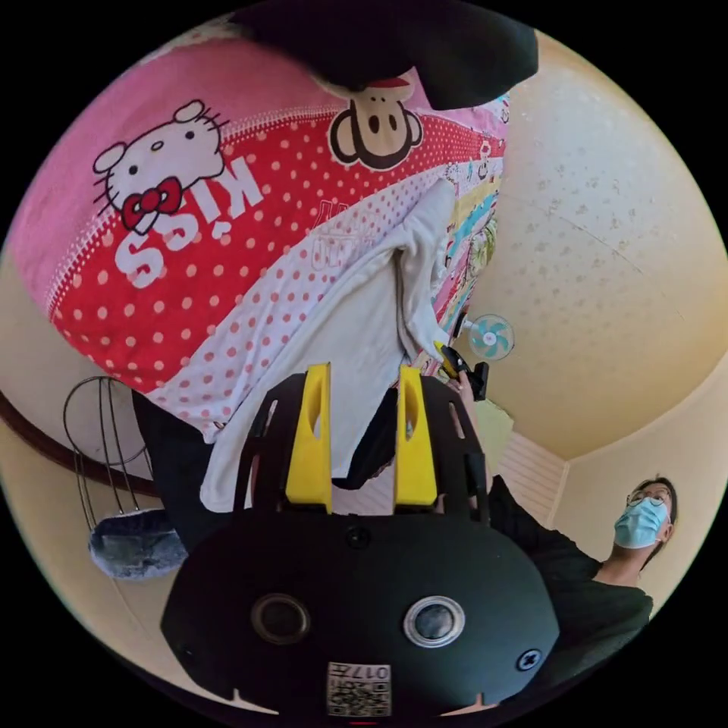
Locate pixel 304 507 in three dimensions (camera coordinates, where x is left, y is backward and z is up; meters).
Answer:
(0.021, -0.060, -0.045)

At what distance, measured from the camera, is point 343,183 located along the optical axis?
6.69 inches

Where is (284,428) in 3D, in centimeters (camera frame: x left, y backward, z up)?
(3.4, -8.1, -2.4)

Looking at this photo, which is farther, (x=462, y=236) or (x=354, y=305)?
(x=462, y=236)

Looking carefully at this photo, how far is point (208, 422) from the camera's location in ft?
0.605

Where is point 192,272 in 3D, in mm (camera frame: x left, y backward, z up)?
(113, -101, 63)

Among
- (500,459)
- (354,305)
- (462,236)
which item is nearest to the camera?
(354,305)

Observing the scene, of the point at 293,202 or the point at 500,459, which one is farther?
the point at 500,459

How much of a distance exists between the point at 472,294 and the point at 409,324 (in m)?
1.323

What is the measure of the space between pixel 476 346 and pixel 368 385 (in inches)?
51.86

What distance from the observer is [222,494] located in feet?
0.612

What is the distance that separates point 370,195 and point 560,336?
1745mm

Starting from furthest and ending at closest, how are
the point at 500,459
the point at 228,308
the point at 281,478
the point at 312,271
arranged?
1. the point at 500,459
2. the point at 312,271
3. the point at 228,308
4. the point at 281,478

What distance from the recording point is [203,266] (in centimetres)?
10.6

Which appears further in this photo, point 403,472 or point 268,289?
point 268,289

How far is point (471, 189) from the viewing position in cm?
48.1

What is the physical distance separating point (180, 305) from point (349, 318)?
8.16 inches

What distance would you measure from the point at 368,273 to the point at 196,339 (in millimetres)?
200

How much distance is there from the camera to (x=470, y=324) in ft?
5.040

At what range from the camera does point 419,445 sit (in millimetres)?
77

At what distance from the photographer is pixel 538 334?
134.0cm

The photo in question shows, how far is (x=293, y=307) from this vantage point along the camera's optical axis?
0.200m

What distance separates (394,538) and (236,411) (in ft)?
0.655
